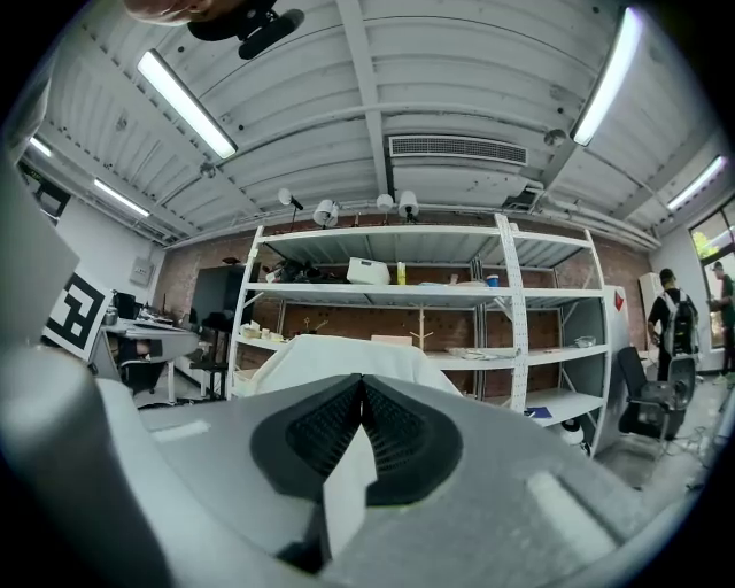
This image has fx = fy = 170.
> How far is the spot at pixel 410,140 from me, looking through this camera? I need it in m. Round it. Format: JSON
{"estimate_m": 1.1}
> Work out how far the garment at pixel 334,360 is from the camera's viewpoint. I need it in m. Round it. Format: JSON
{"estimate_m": 0.3}
